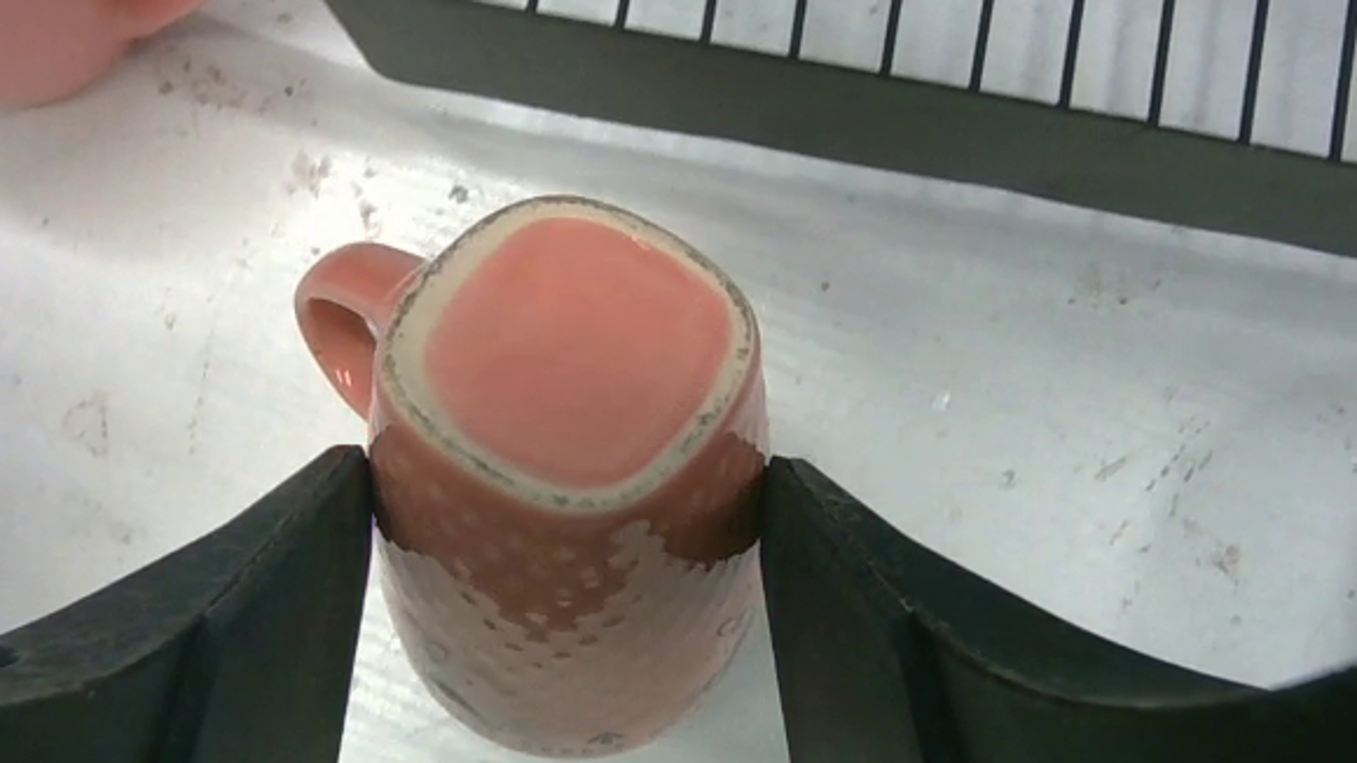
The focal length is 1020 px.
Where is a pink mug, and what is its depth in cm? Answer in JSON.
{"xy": [541, 356], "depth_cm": 12.2}
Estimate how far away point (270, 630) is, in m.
0.096
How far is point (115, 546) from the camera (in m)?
0.218
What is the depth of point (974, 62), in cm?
22.0
